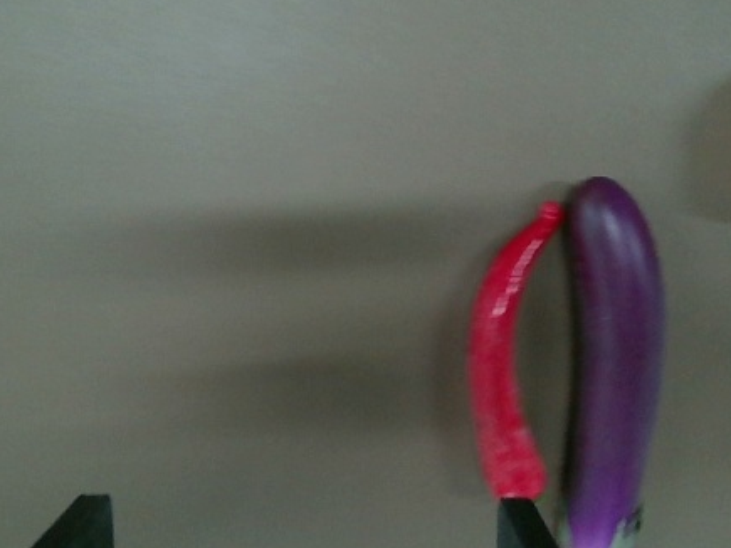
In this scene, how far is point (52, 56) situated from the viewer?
0.279 m

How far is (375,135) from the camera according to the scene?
30.8 cm

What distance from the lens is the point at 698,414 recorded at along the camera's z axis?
37.1cm

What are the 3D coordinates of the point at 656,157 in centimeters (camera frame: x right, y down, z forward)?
(14.6, -5.9, 33.0)

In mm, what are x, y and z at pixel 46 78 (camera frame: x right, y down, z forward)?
(-141, -86, 281)

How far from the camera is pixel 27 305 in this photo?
304 mm

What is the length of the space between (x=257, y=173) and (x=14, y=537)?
227mm

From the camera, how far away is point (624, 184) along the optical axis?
0.331 meters

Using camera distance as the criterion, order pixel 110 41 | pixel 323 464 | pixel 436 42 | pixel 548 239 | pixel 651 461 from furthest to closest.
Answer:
pixel 651 461
pixel 323 464
pixel 548 239
pixel 436 42
pixel 110 41

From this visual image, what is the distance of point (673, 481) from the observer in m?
0.380

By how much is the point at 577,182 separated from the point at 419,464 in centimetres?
17.0

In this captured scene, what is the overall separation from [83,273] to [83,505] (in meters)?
0.186

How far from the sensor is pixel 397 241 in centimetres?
32.2

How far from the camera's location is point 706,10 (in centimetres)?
31.5

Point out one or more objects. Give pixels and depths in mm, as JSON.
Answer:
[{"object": "red chili", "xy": [501, 368], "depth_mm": 322}]

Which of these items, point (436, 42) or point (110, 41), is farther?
point (436, 42)

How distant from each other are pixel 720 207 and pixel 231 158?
25.1 centimetres

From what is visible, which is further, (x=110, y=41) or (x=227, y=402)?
(x=227, y=402)
